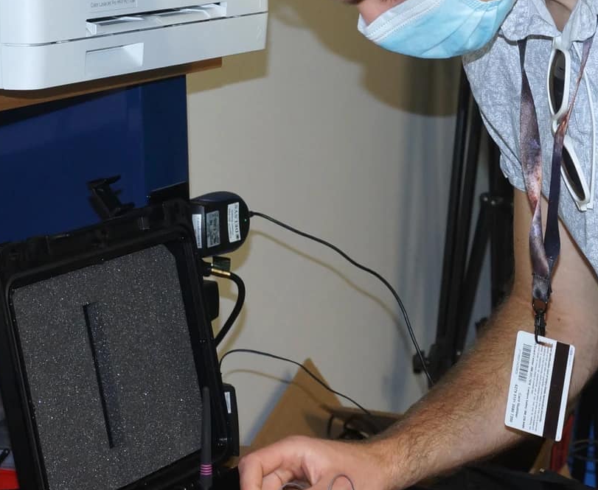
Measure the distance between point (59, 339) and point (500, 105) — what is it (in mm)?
539

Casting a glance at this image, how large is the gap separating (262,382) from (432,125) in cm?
82

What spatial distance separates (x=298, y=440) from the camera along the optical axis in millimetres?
1477

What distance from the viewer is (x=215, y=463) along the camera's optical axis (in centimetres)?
159

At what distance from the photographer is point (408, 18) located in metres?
1.34

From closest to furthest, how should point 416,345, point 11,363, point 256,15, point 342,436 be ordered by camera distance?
point 11,363, point 256,15, point 342,436, point 416,345

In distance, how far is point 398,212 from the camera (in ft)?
9.36

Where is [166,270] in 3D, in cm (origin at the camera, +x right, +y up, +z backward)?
(-14, -3, -159)

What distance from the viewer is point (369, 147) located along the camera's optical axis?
2.72m

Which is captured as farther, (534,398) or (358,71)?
(358,71)

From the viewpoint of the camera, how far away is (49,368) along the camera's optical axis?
4.70ft

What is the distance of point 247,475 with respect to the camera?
1458mm

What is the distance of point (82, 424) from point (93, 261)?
163 mm

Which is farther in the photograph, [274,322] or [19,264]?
[274,322]

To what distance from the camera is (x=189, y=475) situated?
157 cm

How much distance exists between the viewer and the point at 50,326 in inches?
56.8

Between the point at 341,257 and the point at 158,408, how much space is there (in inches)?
44.7

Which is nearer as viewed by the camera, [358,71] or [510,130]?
[510,130]

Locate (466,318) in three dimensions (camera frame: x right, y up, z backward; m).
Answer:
(0.34, -0.15, -2.97)

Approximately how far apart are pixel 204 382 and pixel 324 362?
39.7 inches

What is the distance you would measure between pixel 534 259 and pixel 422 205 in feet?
4.69

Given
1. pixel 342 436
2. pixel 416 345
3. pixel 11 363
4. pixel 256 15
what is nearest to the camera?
pixel 11 363

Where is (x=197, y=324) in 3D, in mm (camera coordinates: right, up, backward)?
(-110, -86, -1610)
